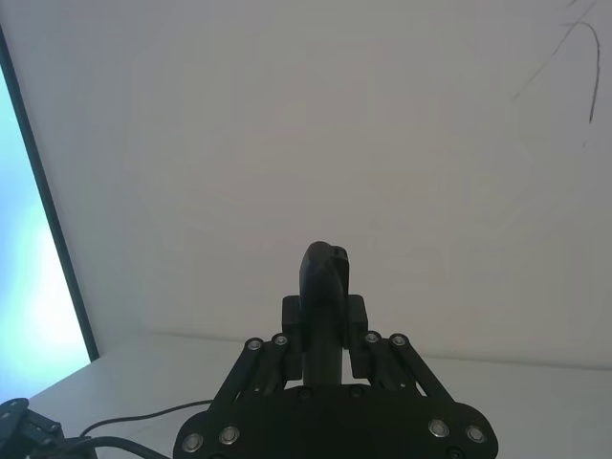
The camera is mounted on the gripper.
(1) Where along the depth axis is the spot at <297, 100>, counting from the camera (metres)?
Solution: Roughly 0.524 metres.
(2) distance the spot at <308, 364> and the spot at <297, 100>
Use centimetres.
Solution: Roughly 43.8 centimetres.
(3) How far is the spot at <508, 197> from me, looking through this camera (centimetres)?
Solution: Roughly 46.5 centimetres.
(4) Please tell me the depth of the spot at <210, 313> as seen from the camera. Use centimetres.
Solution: Roughly 72.0 centimetres.
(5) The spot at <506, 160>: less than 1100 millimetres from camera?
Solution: Yes.
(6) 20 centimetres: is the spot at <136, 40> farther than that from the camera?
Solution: Yes.
